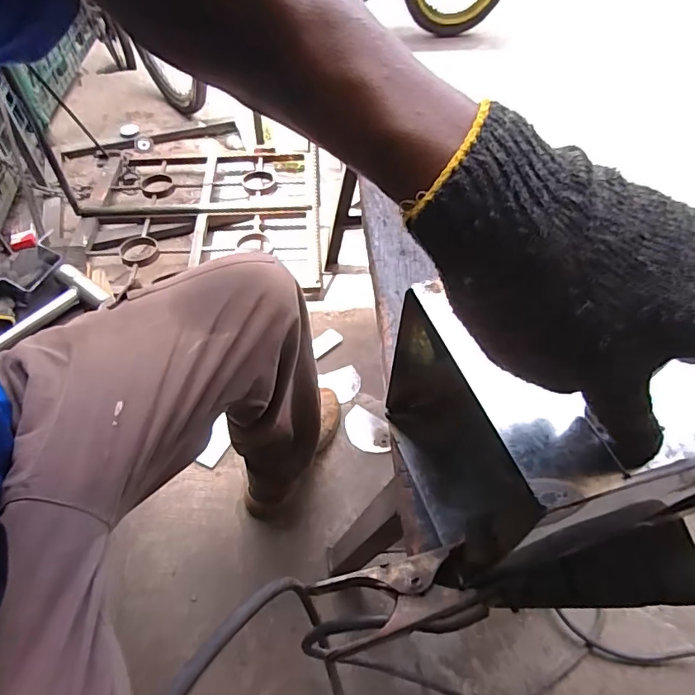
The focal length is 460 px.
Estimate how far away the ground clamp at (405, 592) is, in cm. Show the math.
Edges: (302, 640), (475, 594)
True span ≈ 14.1 cm
Span in pixels = sqrt((475 - 302)^2 + (640 - 594)^2) = 179 px
Depth = focal length * true span / span in pixels = 460 * 14.1 / 179 = 36.2 cm
